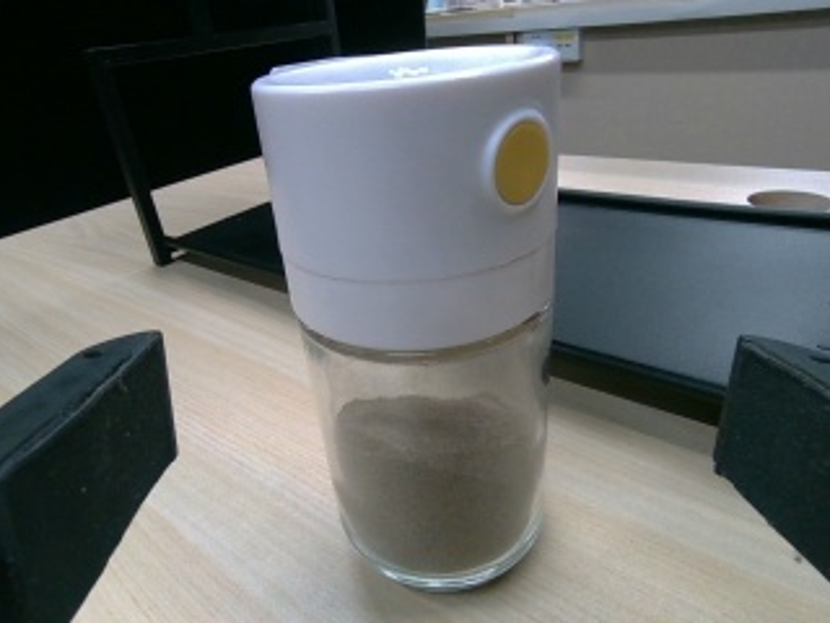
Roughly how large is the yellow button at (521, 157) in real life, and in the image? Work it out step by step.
True span ≈ 1.4 cm
Endpoints: (521, 123), (521, 203)
Span in the image = 203 - 123 = 80 px
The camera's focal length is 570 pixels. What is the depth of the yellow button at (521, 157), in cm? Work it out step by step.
Distance = focal length × true span / span in the image = 570 × 1.4 / 80 = 10.0 cm
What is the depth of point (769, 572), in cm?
15.3
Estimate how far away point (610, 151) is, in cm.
158.2
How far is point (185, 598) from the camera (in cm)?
16.1
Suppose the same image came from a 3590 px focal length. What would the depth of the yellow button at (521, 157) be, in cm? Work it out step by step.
Distance = focal length × true span / span in the image = 3590 × 1.4 / 80 = 62.8 cm
